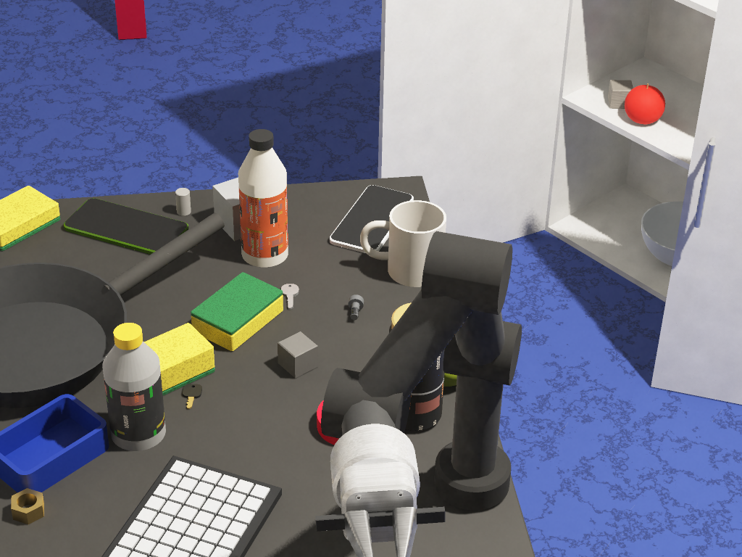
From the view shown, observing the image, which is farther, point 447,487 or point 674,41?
point 674,41

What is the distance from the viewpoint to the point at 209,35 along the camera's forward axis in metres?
3.742

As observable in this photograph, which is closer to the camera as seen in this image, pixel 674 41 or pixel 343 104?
pixel 674 41

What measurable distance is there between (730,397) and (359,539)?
1.641 m

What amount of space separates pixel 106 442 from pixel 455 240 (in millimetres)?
556

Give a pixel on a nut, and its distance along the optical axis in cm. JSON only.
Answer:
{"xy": [26, 500], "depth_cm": 158.9}

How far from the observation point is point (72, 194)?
10.442ft

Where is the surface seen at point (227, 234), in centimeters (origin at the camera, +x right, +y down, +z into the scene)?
(-19.0, -5.8, 198.5)

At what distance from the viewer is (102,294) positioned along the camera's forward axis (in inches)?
71.99

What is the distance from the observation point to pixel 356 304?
72.85 inches

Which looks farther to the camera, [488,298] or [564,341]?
[564,341]

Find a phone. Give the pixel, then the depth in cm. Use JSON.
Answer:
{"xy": [124, 225], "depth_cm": 198.3}

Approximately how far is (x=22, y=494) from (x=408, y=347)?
515 millimetres

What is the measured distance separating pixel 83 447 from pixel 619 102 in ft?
5.117

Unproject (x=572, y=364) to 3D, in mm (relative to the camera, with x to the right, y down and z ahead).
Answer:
(373, 159, 2775)

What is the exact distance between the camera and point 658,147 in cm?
277.3

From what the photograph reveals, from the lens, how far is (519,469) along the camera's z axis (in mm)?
2556

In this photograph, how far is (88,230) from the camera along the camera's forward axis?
197.4cm

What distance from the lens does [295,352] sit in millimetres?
1746
